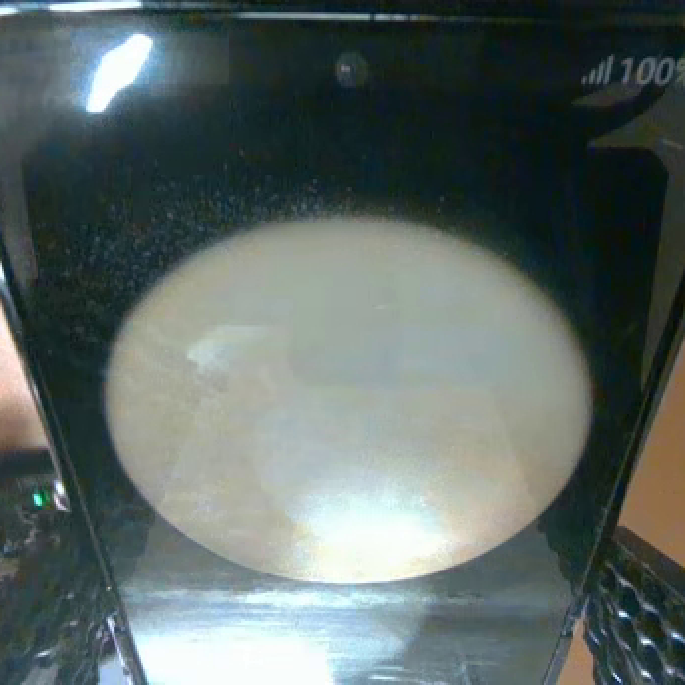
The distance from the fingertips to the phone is 5.7 centimetres.
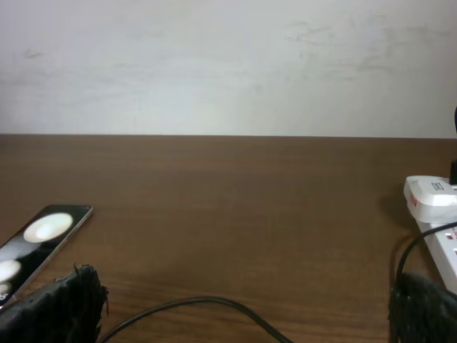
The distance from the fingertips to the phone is 36.2 centimetres.
